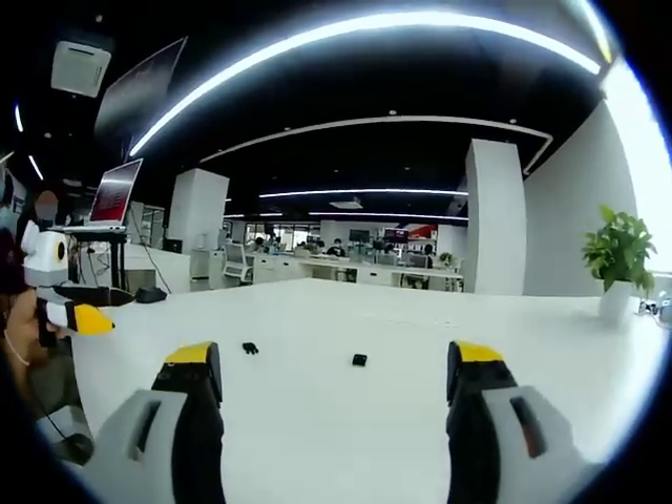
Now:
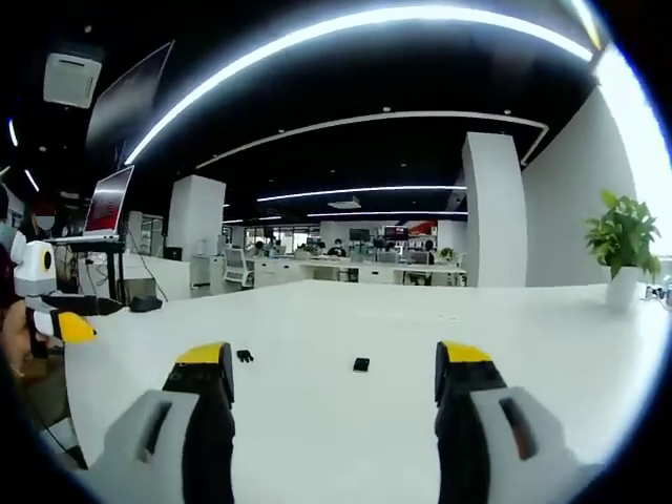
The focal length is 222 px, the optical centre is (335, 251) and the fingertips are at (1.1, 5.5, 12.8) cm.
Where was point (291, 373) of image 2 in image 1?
[293, 366]
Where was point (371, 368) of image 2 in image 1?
[370, 364]
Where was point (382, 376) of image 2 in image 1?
[382, 374]
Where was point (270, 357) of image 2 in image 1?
[271, 351]
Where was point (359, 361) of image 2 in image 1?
[357, 357]
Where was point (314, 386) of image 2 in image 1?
[315, 380]
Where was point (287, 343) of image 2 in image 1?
[288, 339]
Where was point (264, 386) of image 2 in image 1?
[263, 381]
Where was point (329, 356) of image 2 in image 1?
[329, 353]
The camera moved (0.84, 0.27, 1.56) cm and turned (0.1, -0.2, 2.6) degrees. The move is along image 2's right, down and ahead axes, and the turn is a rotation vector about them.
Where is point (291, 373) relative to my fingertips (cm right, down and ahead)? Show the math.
Match in image 1: (293, 366)
Lens distortion: too large to triangulate
Depth by eye ≈ 25.3 cm
Right of the camera ≈ -5.7 cm
Down from the camera ≈ 15.9 cm
Offset = (right, down, depth) − fingertips = (-5.7, 15.9, 25.3) − (1.1, 5.5, 12.8) = (-6.8, 10.4, 12.5) cm
Would the fingertips close on that exact spot? no
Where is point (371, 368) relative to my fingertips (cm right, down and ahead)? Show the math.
Match in image 1: (370, 364)
Lens distortion: too large to triangulate
Depth by eye ≈ 27.1 cm
Right of the camera ≈ 5.0 cm
Down from the camera ≈ 16.1 cm
Offset = (right, down, depth) − fingertips = (5.0, 16.1, 27.1) − (1.1, 5.5, 12.8) = (3.9, 10.6, 14.3) cm
Would the fingertips close on that exact spot? no
